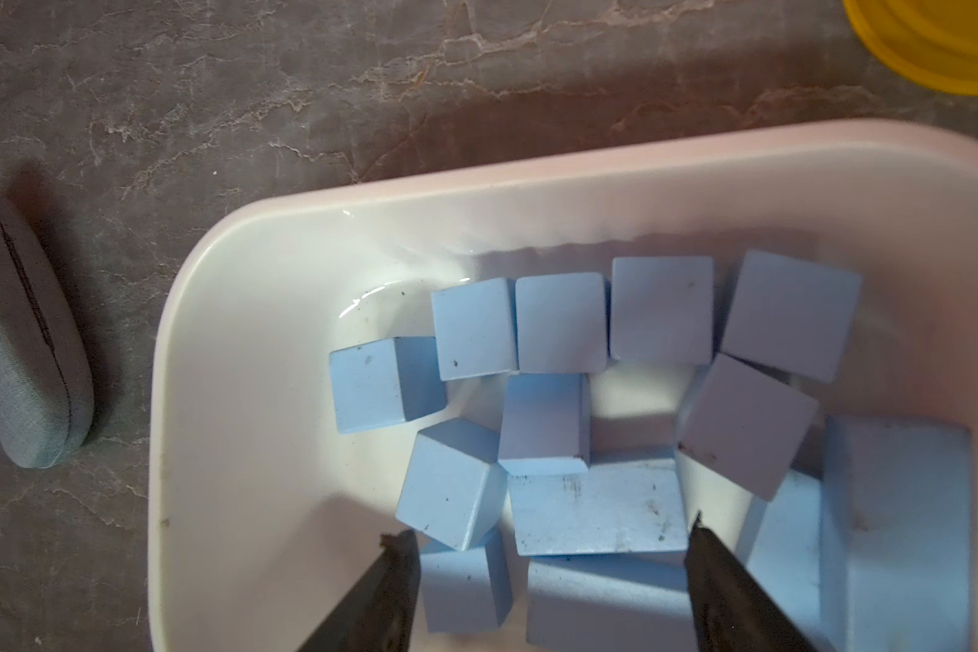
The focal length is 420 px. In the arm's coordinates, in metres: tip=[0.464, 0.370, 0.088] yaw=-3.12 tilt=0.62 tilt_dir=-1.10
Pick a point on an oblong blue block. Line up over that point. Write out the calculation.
Oblong blue block: pixel (598, 506)
Spot straight below the gripper: (594, 492)
Gap right in the picture ≈ 0.001 m
Gap up in the picture ≈ -0.004 m
Picture right, in the arm's axes = (cos(yaw), sin(yaw)) = (cos(-3.12), sin(-3.12)) = (-1.000, -0.022)
Picture up, in the arm's axes = (-sin(yaw), cos(yaw)) = (0.022, -1.000)
Move = gap right · picture right + gap up · picture up = 0.001 · (-1.000, -0.022) + (-0.004) · (0.022, -1.000) = (-0.001, 0.004) m
New position = tip + move = (0.464, 0.370) + (-0.001, 0.004) = (0.463, 0.374) m
Distance to move = √((-0.001)² + 0.004²) = 0.004 m
Lined up to begin with (within 0.02 m)? 0.004 < 0.02, so yes
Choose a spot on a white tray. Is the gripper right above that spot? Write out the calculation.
White tray: pixel (541, 183)
Spot straight below the gripper: (594, 492)
Gap right in the picture ≈ -0.003 m
Gap up in the picture ≈ 0.083 m
Picture right, in the arm's axes = (cos(yaw), sin(yaw)) = (cos(-3.12), sin(-3.12)) = (-1.000, -0.022)
Picture up, in the arm's axes = (-sin(yaw), cos(yaw)) = (0.022, -1.000)
Move = gap right · picture right + gap up · picture up = -0.003 · (-1.000, -0.022) + 0.083 · (0.022, -1.000) = (0.005, -0.083) m
New position = tip + move = (0.464, 0.370) + (0.005, -0.083) = (0.469, 0.287) m
Distance to move = √(0.005² + (-0.083)²) = 0.083 m
Lined up (within 0.02 m)? 0.083 ≥ 0.02, so no
